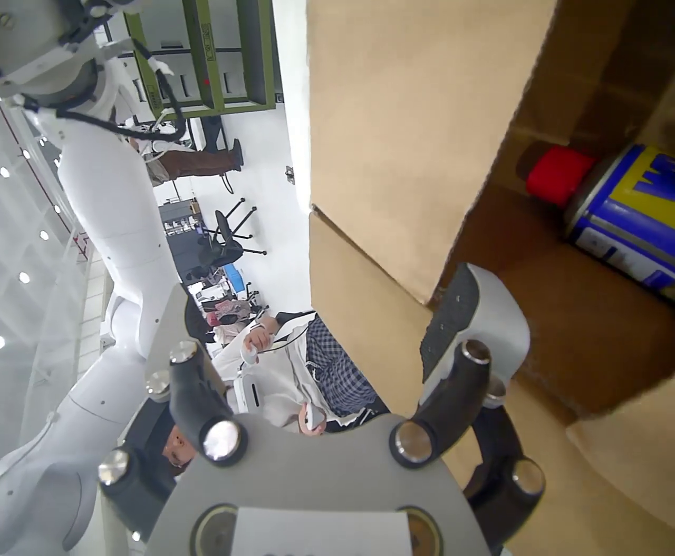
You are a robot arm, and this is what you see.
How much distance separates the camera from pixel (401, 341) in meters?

0.156 metres

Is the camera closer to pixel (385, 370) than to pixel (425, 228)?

no

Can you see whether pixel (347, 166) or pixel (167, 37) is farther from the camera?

pixel (167, 37)

